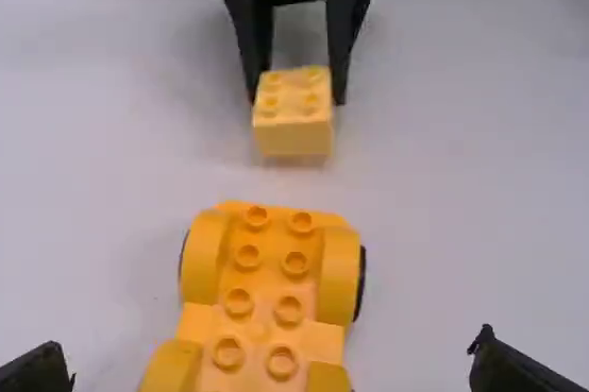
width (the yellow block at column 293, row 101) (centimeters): 3.2
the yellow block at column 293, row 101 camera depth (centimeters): 16.9
